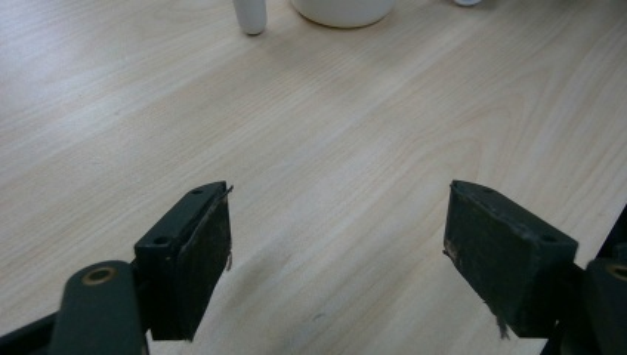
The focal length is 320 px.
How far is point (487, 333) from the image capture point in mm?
110

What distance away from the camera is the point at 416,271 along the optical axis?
0.396 ft

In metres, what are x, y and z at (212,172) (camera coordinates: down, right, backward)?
(-0.002, -0.045, -0.142)

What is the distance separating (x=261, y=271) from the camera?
4.70 inches

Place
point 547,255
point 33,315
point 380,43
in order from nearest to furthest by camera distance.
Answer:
1. point 547,255
2. point 33,315
3. point 380,43

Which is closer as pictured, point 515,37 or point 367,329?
point 367,329

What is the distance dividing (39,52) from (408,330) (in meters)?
0.240

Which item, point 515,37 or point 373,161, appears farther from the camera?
point 515,37

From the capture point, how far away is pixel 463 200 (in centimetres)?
8.7

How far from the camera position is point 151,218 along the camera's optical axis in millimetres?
130

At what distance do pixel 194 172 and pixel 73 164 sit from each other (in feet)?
0.181

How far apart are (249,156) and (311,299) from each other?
6.9 cm

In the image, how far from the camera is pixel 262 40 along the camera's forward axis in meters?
0.193

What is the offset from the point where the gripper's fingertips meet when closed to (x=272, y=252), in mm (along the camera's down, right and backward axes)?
(21, -25, -10)

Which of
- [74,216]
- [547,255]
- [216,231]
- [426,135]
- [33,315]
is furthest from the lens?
[426,135]

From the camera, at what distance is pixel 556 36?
0.661ft

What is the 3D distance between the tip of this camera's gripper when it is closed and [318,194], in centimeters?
2.5

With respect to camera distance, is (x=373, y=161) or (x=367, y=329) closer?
(x=367, y=329)

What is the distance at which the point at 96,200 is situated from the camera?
5.26 inches

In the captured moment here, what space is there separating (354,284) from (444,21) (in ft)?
0.595

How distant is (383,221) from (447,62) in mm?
111

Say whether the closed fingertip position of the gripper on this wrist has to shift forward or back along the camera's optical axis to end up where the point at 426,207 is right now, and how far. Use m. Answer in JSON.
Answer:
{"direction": "forward", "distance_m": 0.021}

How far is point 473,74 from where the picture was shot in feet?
0.592

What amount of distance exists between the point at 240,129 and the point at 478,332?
128 millimetres

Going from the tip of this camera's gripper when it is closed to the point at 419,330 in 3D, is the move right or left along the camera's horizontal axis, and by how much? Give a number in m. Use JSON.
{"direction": "right", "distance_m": 0.027}

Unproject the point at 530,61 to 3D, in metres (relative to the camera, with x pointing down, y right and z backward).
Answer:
(-0.069, 0.128, -0.188)

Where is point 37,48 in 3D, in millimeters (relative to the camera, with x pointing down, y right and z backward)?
(-76, -161, -186)
